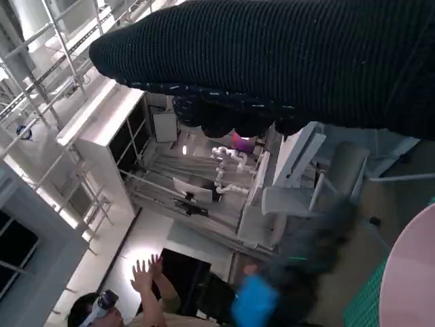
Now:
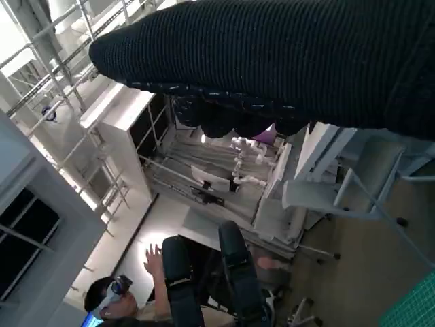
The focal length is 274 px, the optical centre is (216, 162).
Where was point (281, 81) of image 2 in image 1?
on the gripper
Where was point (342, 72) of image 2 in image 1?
on the gripper
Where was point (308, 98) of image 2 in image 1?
on the gripper
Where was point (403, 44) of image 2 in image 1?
on the gripper
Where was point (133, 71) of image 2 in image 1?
on the gripper
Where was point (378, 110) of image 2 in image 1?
on the gripper
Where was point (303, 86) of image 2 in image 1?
on the gripper
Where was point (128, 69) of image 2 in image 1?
on the gripper
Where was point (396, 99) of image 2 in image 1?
on the gripper
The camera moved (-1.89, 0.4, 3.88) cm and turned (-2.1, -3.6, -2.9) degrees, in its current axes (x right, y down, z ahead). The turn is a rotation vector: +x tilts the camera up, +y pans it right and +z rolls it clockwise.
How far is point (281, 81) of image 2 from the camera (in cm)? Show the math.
Same point in image 1: it moves with the camera, so can't triangulate
Estimated depth ≈ 7.1 cm
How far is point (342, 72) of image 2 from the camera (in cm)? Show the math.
Same point in image 1: it moves with the camera, so can't triangulate
Estimated depth ≈ 6.4 cm
